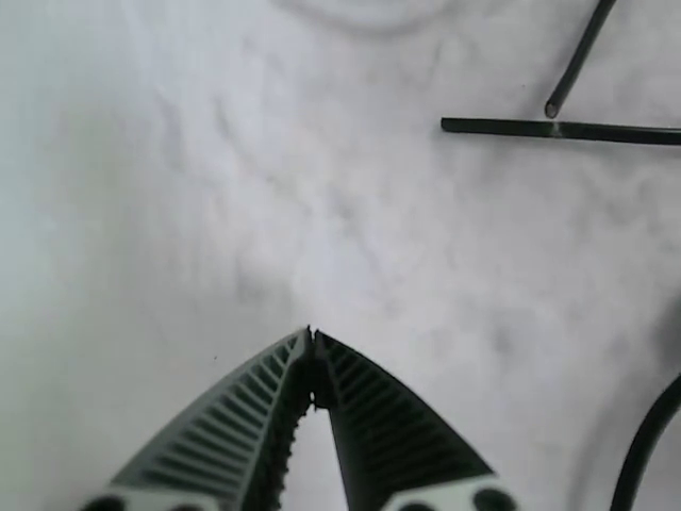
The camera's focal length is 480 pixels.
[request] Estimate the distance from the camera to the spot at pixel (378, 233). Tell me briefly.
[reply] Close to 6.1 inches.
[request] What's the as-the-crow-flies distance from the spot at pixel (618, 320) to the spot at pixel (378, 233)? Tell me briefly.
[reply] Approximately 3.0 inches.
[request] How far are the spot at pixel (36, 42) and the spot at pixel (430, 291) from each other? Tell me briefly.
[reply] About 6.9 inches.
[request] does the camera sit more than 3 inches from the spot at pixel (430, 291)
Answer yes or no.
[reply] Yes.
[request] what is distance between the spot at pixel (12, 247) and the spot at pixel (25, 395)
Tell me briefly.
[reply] approx 2.2 inches
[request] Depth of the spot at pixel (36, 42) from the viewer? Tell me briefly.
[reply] Estimated at 7.3 inches.
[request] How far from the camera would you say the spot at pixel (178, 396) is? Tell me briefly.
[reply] Close to 6.6 inches.
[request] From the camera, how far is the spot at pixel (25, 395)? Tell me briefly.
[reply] The depth is 7.1 inches.
